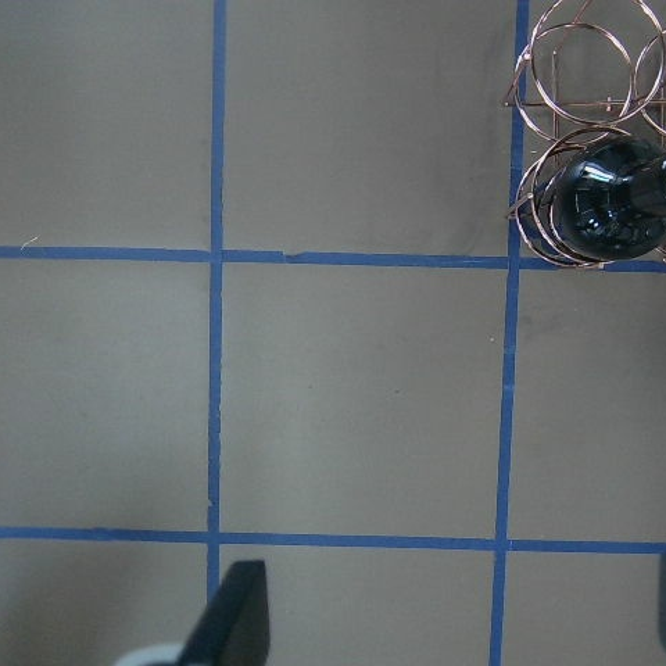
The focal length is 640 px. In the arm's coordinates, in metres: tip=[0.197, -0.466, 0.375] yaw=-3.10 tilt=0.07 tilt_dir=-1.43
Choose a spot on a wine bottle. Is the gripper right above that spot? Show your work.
Wine bottle: pixel (619, 197)
Going straight down, the gripper lands at: (430, 391)
Error right in the image ~ 0.099 m
Error up in the image ~ 0.124 m
Image right, in the arm's axes = (cos(yaw), sin(yaw)) = (cos(-3.10), sin(-3.10)) = (-0.999, -0.042)
Image up, in the arm's axes = (-sin(yaw), cos(yaw)) = (0.042, -0.999)
Move = error right * image right + error up * image up = 0.099 * (-0.999, -0.042) + 0.124 * (0.042, -0.999) = (-0.094, -0.128) m
Target = tip + move = (0.197, -0.466) + (-0.094, -0.128) = (0.103, -0.594) m
Length of the move = sqrt((-0.094)**2 + (-0.128)**2) = 0.159 m
Lined up (within 0.02 m)? 0.159 >= 0.02, so no
